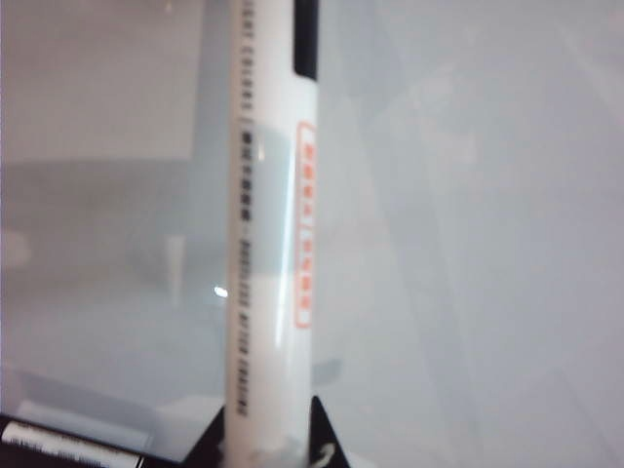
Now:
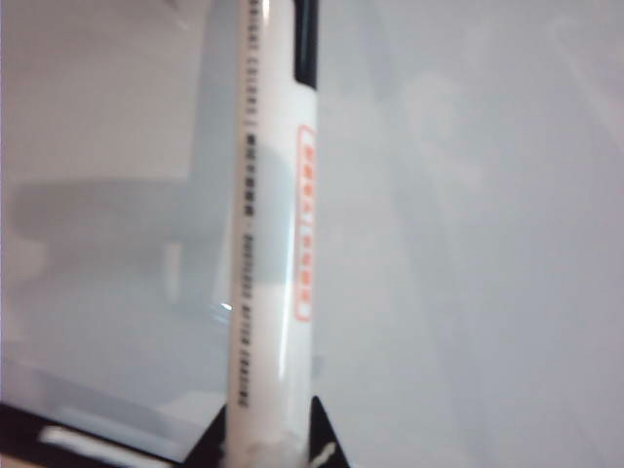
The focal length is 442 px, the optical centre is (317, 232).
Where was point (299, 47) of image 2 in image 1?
moved
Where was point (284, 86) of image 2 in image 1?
moved
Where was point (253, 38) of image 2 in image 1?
moved
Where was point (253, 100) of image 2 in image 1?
moved
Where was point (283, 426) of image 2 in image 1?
moved
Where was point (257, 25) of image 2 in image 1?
moved
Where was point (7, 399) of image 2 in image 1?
out of view
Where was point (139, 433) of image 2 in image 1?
[111, 430]
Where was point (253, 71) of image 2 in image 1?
moved
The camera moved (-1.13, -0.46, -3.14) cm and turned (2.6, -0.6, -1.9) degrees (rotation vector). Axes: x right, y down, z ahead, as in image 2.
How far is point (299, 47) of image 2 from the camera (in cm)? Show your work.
Match in image 1: it moved, so can't triangulate
Estimated depth ≈ 8.4 cm
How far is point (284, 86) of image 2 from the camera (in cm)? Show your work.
Match in image 1: it moved, so can't triangulate
Estimated depth ≈ 8.2 cm
